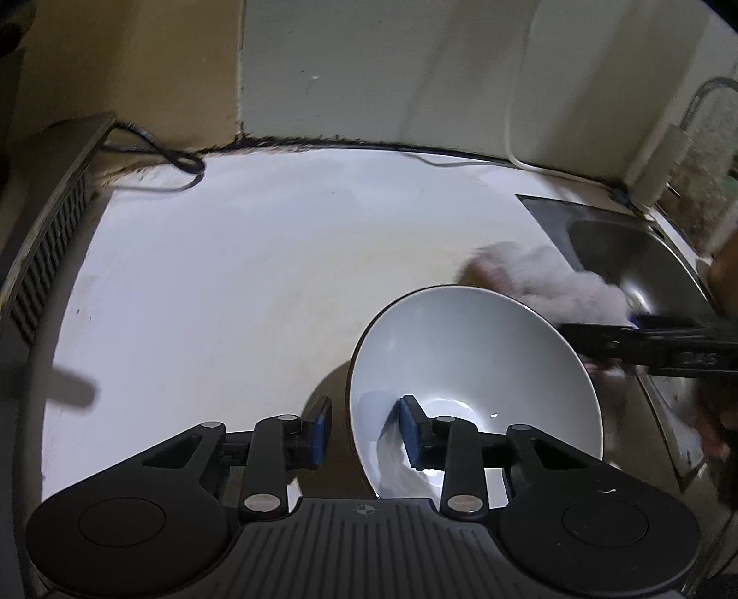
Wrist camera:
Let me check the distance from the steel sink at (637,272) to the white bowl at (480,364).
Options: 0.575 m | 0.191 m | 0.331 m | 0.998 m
0.575 m
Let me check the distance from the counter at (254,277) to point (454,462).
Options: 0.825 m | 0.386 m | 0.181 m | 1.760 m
0.181 m
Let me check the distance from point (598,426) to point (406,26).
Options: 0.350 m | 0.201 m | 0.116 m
0.350 m
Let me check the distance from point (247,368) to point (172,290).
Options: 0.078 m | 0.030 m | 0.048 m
0.078 m
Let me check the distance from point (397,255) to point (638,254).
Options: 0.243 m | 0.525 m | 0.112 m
0.525 m
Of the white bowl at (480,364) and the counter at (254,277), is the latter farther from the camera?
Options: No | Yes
Yes
